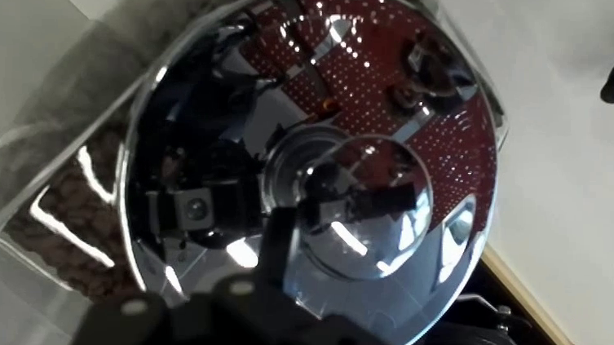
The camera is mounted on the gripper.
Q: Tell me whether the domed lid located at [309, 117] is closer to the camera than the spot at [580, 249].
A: Yes.
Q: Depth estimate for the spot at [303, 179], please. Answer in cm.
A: 18.0
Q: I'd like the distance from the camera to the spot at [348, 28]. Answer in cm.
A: 18.3
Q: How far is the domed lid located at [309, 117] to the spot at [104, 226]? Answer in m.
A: 0.076
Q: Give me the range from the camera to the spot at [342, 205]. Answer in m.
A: 0.178
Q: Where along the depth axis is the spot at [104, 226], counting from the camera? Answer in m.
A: 0.199
